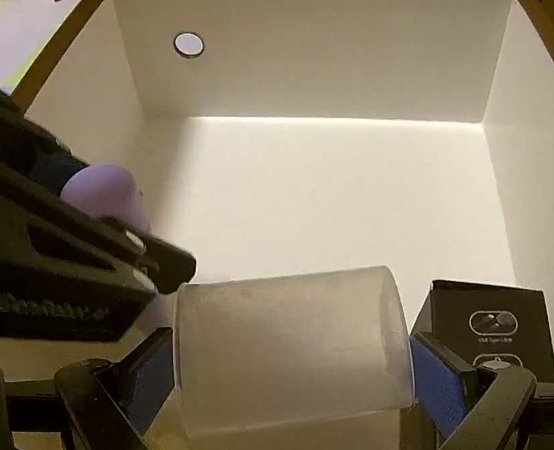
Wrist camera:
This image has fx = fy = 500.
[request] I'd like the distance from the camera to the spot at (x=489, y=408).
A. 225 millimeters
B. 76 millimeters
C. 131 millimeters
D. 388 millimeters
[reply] B.
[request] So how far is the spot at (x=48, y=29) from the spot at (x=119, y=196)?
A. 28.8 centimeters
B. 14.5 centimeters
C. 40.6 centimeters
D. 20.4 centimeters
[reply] C.
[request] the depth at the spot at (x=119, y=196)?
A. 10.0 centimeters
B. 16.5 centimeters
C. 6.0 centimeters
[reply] B.
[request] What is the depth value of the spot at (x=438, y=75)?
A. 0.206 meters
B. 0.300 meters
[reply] B.
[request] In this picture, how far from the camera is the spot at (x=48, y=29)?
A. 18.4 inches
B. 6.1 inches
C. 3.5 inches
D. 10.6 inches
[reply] A.
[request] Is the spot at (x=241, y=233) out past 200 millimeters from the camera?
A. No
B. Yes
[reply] B.
